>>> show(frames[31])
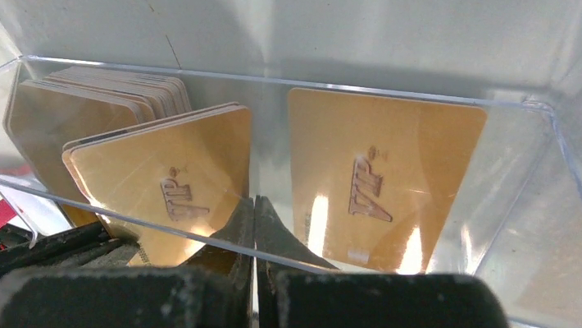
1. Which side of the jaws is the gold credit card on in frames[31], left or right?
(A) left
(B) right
B
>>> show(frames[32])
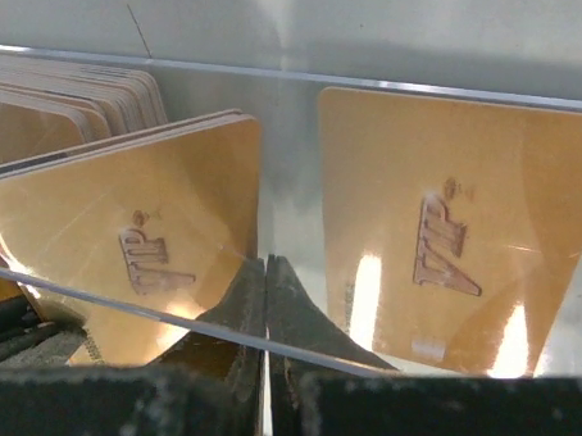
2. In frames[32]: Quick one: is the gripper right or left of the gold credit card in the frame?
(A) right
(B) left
B
